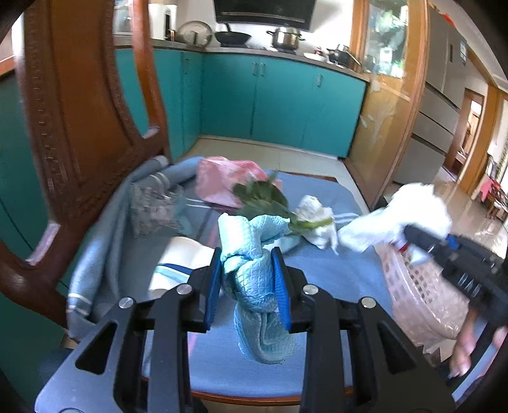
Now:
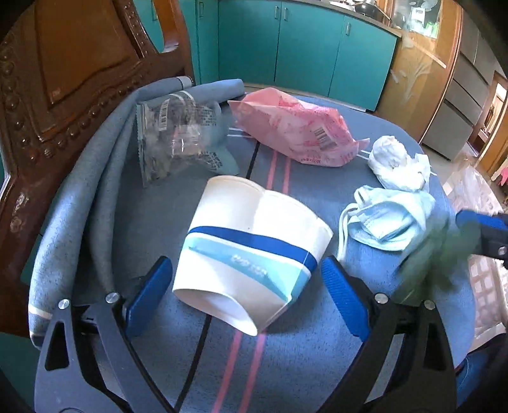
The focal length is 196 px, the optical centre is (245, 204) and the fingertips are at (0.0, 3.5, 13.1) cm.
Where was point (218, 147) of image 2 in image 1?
[180, 217]
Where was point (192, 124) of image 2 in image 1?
[163, 204]
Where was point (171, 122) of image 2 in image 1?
[152, 201]
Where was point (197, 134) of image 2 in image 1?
[167, 210]
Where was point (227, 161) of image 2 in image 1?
[186, 225]
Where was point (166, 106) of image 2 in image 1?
[149, 192]
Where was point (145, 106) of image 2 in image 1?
[135, 186]
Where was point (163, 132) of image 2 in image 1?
[147, 207]
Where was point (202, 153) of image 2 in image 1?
[170, 221]
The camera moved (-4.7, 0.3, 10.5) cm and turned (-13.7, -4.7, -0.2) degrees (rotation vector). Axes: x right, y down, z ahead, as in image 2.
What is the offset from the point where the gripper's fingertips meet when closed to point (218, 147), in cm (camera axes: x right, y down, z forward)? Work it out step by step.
In image 1: (180, 217)
Lens distortion: too large to triangulate
Depth ≈ 16.6 cm
Right of the camera ≈ -2.4 cm
Down from the camera ≈ -5.0 cm
Offset = (right, down, depth) - fingertips = (-2.4, -5.0, 16.6) - (0.0, 3.5, 13.1) = (-2.4, -8.5, 3.5) cm
Between the fingers? no
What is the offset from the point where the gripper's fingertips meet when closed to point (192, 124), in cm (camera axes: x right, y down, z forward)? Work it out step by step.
In image 1: (163, 204)
Lens distortion: too large to triangulate
Depth ≈ 15.1 cm
Right of the camera ≈ -4.5 cm
Down from the camera ≈ -6.8 cm
Offset = (right, down, depth) - fingertips = (-4.5, -6.8, 15.1) - (0.0, 3.5, 13.1) = (-4.5, -10.3, 2.0) cm
Between the fingers? no
